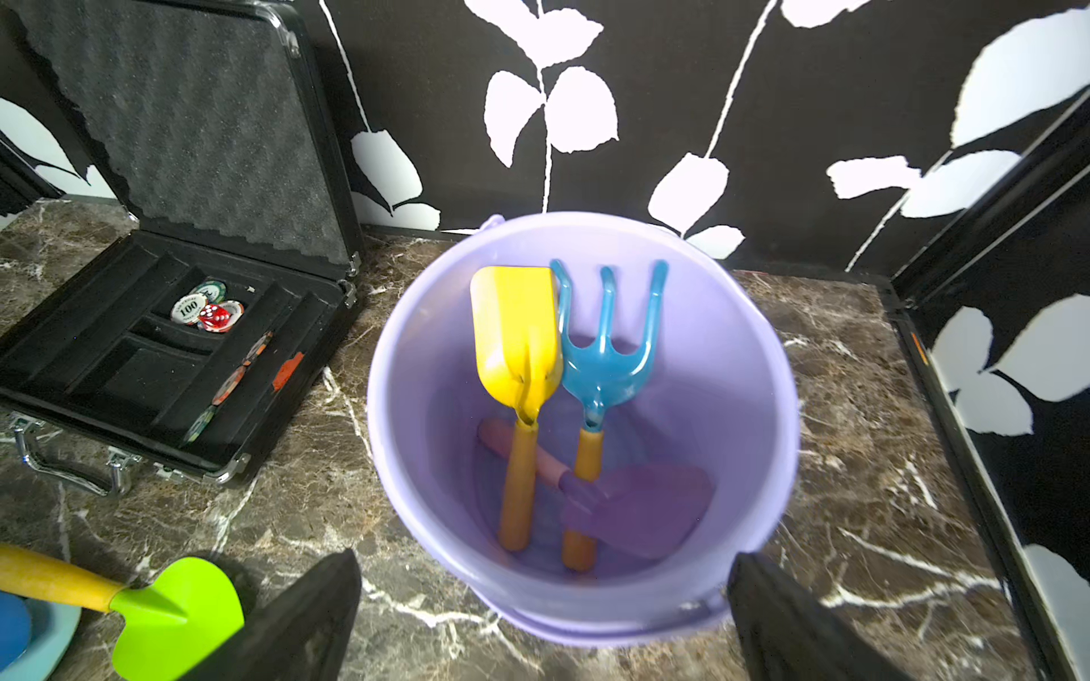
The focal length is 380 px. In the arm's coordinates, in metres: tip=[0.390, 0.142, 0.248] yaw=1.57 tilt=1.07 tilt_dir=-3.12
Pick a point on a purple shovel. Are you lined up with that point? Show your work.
Purple shovel: pixel (641, 507)
Spot straight below the gripper: (545, 590)
Offset right in the image ≈ 0.052 m
Offset up in the image ≈ 0.043 m
Image right, in the arm's axes = (cos(yaw), sin(yaw)) = (cos(1.57), sin(1.57)) = (0.001, 1.000)
Image up, in the arm's axes = (-sin(yaw), cos(yaw)) = (-1.000, 0.001)
Move = offset right · image right + offset up · image up = 0.052 · (0.001, 1.000) + 0.043 · (-1.000, 0.001) = (-0.043, 0.052) m
Target = tip + move = (0.390, 0.142) + (-0.043, 0.052) = (0.347, 0.194) m
Length of the move = √((-0.043)² + 0.052²) = 0.067 m
Lined up (within 0.02 m)? 0.067 ≥ 0.02, so no
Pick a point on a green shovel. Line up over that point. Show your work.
Green shovel: pixel (183, 616)
Spot straight below the gripper: (545, 590)
Offset right in the image ≈ -0.276 m
Offset up in the image ≈ -0.005 m
Image right, in the arm's axes = (cos(yaw), sin(yaw)) = (cos(1.57), sin(1.57)) = (0.001, 1.000)
Image up, in the arm's axes = (-sin(yaw), cos(yaw)) = (-1.000, 0.001)
Move = offset right · image right + offset up · image up = -0.276 · (0.001, 1.000) + (-0.005) · (-1.000, 0.001) = (0.005, -0.276) m
Target = tip + move = (0.390, 0.142) + (0.005, -0.276) = (0.395, -0.134) m
Length of the move = √(0.005² + (-0.276)²) = 0.276 m
Lined up before the move (within 0.02 m)? 0.276 ≥ 0.02, so no
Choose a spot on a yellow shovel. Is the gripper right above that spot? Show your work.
Yellow shovel: pixel (520, 367)
Spot straight below the gripper: (545, 590)
Offset right in the image ≈ -0.018 m
Offset up in the image ≈ 0.122 m
Image right, in the arm's axes = (cos(yaw), sin(yaw)) = (cos(1.57), sin(1.57)) = (0.001, 1.000)
Image up, in the arm's axes = (-sin(yaw), cos(yaw)) = (-1.000, 0.001)
Move = offset right · image right + offset up · image up = -0.018 · (0.001, 1.000) + 0.122 · (-1.000, 0.001) = (-0.122, -0.018) m
Target = tip + move = (0.390, 0.142) + (-0.122, -0.018) = (0.268, 0.124) m
Length of the move = √((-0.122)² + (-0.018)²) = 0.123 m
Lined up (within 0.02 m)? 0.123 ≥ 0.02, so no
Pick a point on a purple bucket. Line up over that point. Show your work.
Purple bucket: pixel (713, 415)
Spot straight below the gripper: (545, 590)
Offset right in the image ≈ 0.105 m
Offset up in the image ≈ 0.096 m
Image right, in the arm's axes = (cos(yaw), sin(yaw)) = (cos(1.57), sin(1.57)) = (0.001, 1.000)
Image up, in the arm's axes = (-sin(yaw), cos(yaw)) = (-1.000, 0.001)
Move = offset right · image right + offset up · image up = 0.105 · (0.001, 1.000) + 0.096 · (-1.000, 0.001) = (-0.096, 0.105) m
Target = tip + move = (0.390, 0.142) + (-0.096, 0.105) = (0.294, 0.247) m
Length of the move = √((-0.096)² + 0.105²) = 0.142 m
Lined up before the move (within 0.02 m)? 0.142 ≥ 0.02, so no
